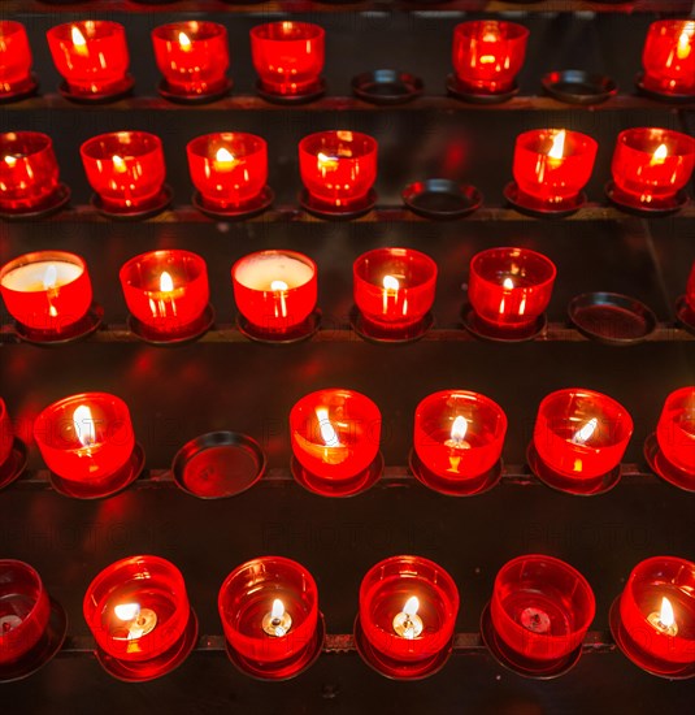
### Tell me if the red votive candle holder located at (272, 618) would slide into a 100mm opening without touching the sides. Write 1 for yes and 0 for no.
1

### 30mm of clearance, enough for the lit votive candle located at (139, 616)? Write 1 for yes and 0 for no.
0

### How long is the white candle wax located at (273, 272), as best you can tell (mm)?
Looks like 50mm.

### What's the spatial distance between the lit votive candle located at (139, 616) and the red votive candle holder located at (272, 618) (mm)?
Estimated: 84mm.

